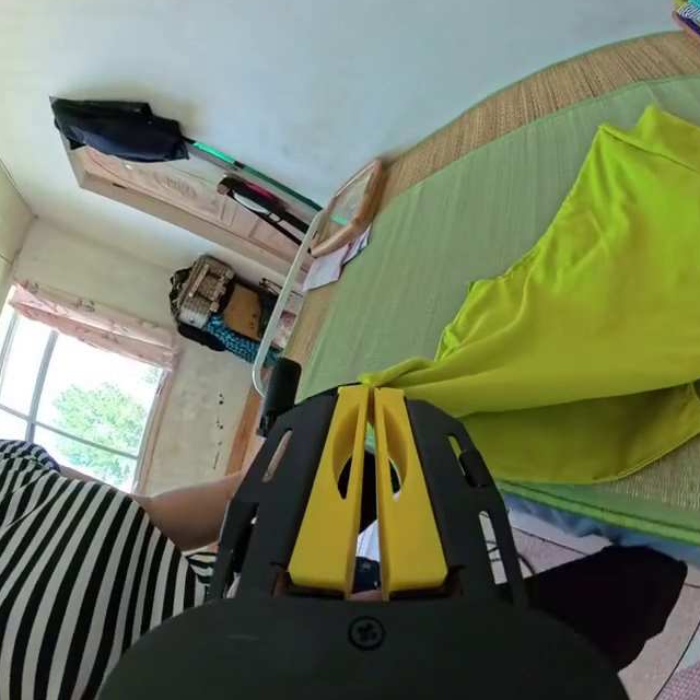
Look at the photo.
> Quick one: depth of pixel (x=199, y=282)? Round it. Answer in a sentence.
Pixel (x=199, y=282) sits 224 centimetres from the camera.
> Is it pixel (x=438, y=196) or pixel (x=284, y=217) that's closer to the camera? Answer in a sentence.
Of pixel (x=438, y=196) and pixel (x=284, y=217), the camera is closer to pixel (x=438, y=196).
> Along the viewing direction, how far away is pixel (x=407, y=132)? Round it. Answer in a sentence.
Pixel (x=407, y=132) is at a depth of 89 centimetres.
> between pixel (x=213, y=322) and pixel (x=314, y=505) which is further from camera
Answer in a sentence.
Between pixel (x=314, y=505) and pixel (x=213, y=322), the one that lies farther from the camera is pixel (x=213, y=322).
> Find the distance between pixel (x=549, y=191) and the camera. Round it. Answer in a sentence.
The camera is separated from pixel (x=549, y=191) by 40 centimetres.
